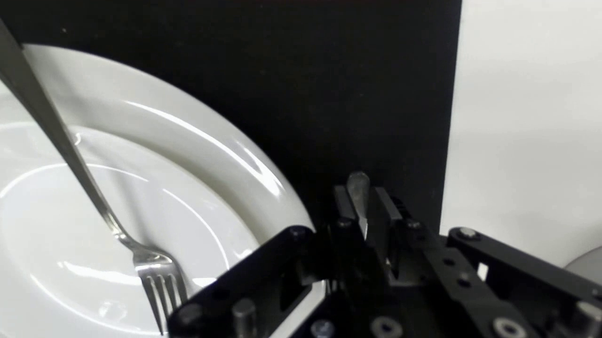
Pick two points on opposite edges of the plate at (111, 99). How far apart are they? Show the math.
Physical size ~ 13.8 cm
Edges: (26, 46), (311, 222)
Size in pixels = sqrt((311 - 26)**2 + (222 - 46)**2) = 335 px
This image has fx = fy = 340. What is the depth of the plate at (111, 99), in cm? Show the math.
Distance from the camera = focal length * physical size / size in pixels = 340 * 13.8 / 335 = 14.0 cm
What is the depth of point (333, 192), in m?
0.168
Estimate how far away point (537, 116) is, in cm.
16.0
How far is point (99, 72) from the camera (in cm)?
13.7
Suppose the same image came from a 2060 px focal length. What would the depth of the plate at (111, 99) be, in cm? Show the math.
Distance from the camera = focal length * physical size / size in pixels = 2060 * 13.8 / 335 = 84.9 cm
